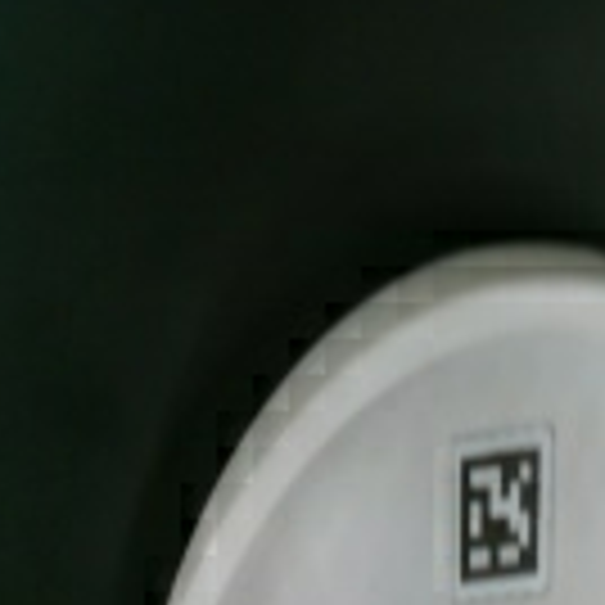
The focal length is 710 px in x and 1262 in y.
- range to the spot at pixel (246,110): 0.162 meters
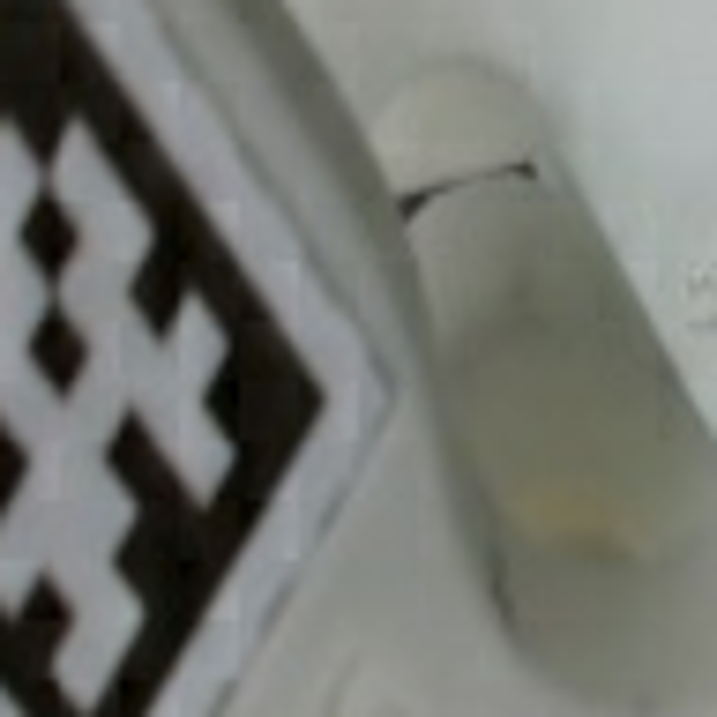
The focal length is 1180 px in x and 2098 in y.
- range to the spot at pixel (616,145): 0.197 meters
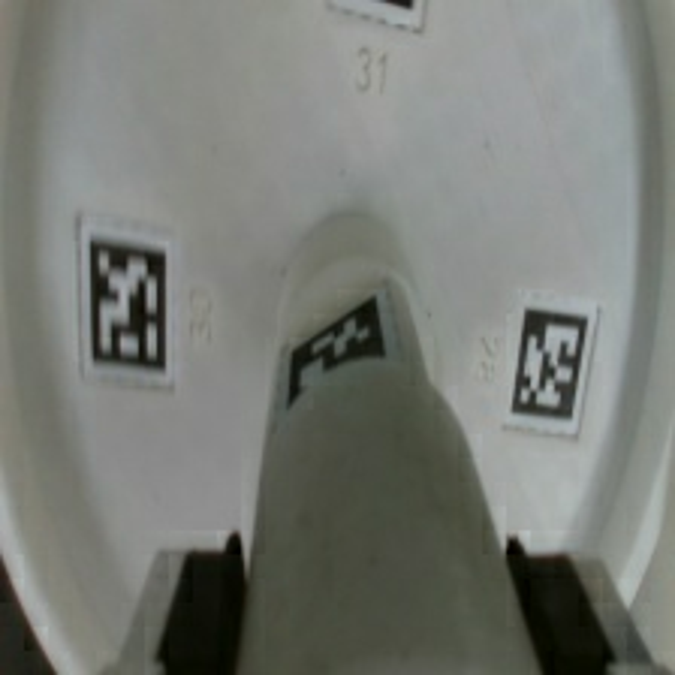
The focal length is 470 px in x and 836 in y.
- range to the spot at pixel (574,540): 0.161 meters
